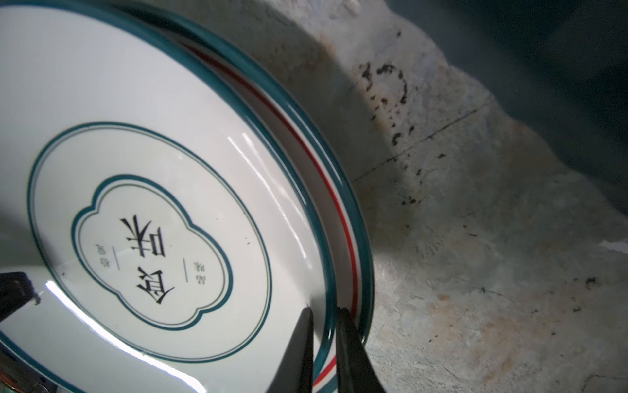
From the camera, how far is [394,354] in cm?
12.5

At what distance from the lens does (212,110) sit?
0.256 feet

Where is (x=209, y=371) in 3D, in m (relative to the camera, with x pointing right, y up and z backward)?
(-0.067, -0.098, -0.130)

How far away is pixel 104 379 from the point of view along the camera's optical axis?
5.65 inches

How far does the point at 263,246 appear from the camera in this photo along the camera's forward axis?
0.10 metres

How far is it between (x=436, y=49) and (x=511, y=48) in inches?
0.87

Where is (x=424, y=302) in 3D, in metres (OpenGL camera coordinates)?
(0.051, -0.051, -0.111)

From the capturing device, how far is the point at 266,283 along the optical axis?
0.10m

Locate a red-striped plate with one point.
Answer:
[344, 203]

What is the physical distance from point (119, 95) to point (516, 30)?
0.455 ft

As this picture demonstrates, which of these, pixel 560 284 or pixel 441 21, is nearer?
pixel 441 21

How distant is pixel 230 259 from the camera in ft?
0.34

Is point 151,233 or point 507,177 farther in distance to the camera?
point 151,233

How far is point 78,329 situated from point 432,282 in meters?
0.21

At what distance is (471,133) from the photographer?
0.08 metres

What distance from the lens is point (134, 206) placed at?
10.5 cm
